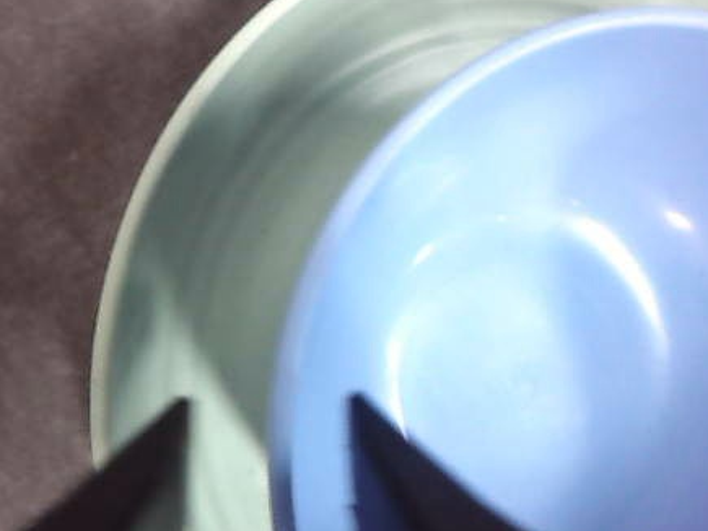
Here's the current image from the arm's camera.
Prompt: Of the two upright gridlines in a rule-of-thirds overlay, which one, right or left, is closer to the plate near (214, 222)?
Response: left

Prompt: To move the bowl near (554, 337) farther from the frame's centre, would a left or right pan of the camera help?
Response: left

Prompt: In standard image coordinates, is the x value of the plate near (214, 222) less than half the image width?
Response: yes

